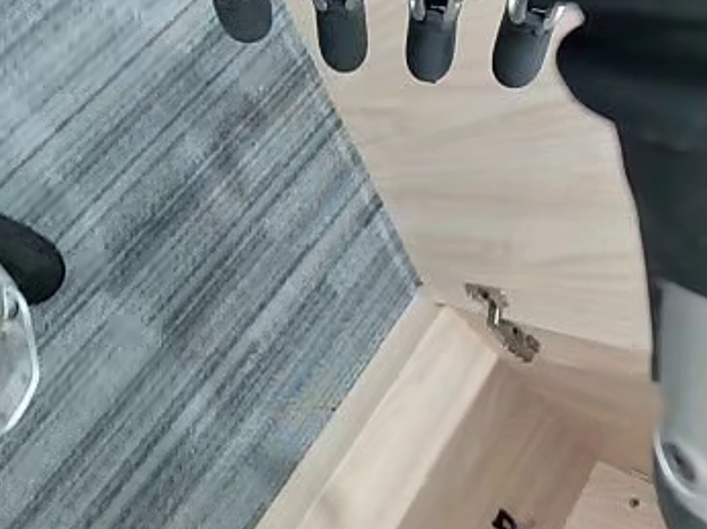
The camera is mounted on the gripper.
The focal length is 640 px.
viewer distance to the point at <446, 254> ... 64 cm
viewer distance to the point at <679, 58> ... 5 cm
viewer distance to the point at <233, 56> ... 63 cm
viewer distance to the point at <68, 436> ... 60 cm
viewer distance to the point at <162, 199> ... 62 cm
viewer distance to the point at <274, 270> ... 67 cm
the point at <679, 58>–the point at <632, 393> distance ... 58 cm
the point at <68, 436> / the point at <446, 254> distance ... 39 cm
